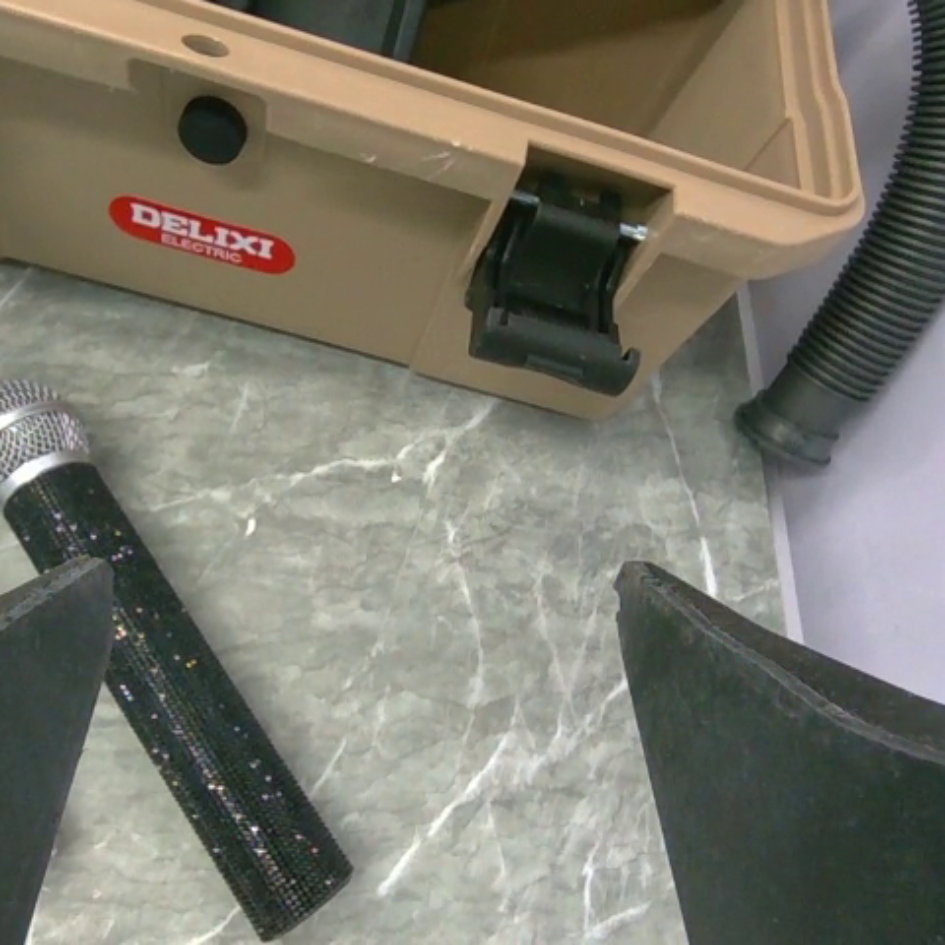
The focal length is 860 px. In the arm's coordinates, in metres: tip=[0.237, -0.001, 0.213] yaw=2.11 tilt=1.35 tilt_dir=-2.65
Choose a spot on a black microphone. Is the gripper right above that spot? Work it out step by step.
Black microphone: pixel (156, 672)
Going straight down, the gripper lands at: (276, 748)
Gap right in the picture ≈ -0.045 m
Gap up in the picture ≈ 0.024 m
Picture right, in the arm's axes = (cos(yaw), sin(yaw)) = (cos(2.11), sin(2.11)) = (-0.513, 0.858)
Picture up, in the arm's axes = (-sin(yaw), cos(yaw)) = (-0.858, -0.513)
Move = gap right * picture right + gap up * picture up = -0.045 * (-0.513, 0.858) + 0.024 * (-0.858, -0.513) = (0.002, -0.051) m
New position = tip + move = (0.237, -0.001) + (0.002, -0.051) = (0.239, -0.052) m
Distance to move = sqrt(0.002^2 + (-0.051)^2) = 0.051 m
Lined up (within 0.02 m)? 0.051 >= 0.02, so no
